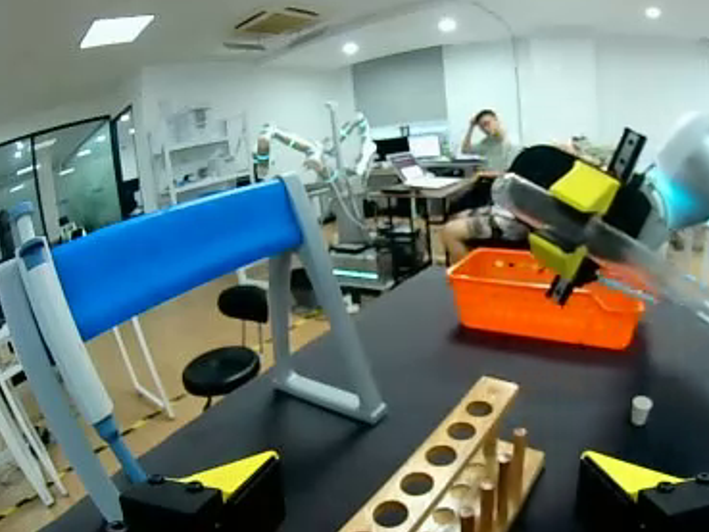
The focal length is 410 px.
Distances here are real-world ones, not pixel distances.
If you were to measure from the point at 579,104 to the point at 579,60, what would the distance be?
60.4cm

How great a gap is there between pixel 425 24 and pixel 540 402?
4867 millimetres

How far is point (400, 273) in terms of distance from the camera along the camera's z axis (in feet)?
9.723

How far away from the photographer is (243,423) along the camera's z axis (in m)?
0.461

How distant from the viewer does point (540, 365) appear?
0.478m

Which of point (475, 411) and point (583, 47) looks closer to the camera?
point (475, 411)

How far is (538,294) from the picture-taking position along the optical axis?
1.684ft

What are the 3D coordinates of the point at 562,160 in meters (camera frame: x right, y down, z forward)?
(0.154, -0.085, 0.275)

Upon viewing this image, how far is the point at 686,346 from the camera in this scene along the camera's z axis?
442 mm

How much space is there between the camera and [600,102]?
13.651 ft

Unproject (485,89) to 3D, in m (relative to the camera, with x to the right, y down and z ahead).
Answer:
(1.715, -2.527, 5.141)

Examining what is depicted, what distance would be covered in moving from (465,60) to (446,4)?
1.853 metres

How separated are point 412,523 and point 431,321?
1.522 feet

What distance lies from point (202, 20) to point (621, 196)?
412.7cm

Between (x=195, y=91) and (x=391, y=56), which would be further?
(x=391, y=56)

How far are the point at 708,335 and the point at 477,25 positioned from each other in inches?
195.30

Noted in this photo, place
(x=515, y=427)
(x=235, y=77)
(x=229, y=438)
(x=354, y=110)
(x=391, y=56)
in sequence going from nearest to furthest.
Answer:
(x=515, y=427)
(x=229, y=438)
(x=235, y=77)
(x=391, y=56)
(x=354, y=110)

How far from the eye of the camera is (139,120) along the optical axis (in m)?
4.130

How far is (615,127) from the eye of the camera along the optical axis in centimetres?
413.7

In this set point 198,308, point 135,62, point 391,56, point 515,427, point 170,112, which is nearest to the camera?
point 515,427

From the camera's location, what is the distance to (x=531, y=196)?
194mm

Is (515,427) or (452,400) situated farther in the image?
(452,400)

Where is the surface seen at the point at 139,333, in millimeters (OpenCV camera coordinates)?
(-990, 271, 1656)
